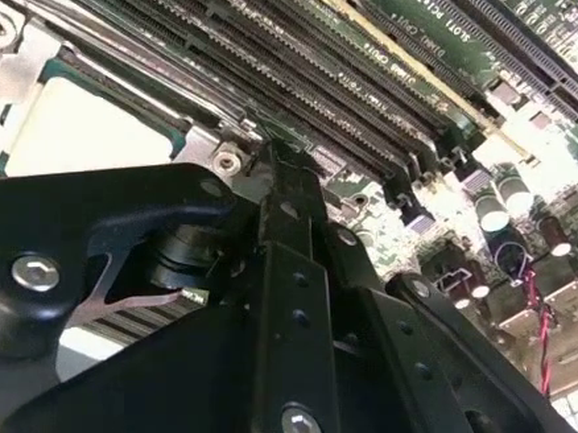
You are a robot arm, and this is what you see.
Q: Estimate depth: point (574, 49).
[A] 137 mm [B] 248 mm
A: [A]
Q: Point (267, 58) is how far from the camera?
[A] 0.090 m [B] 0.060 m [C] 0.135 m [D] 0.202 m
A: [C]
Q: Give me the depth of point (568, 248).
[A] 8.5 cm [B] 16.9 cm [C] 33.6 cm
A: [B]
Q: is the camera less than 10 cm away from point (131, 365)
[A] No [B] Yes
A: [B]
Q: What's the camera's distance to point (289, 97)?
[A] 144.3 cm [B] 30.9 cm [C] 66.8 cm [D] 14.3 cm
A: [D]
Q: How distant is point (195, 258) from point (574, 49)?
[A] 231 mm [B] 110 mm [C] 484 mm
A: [B]
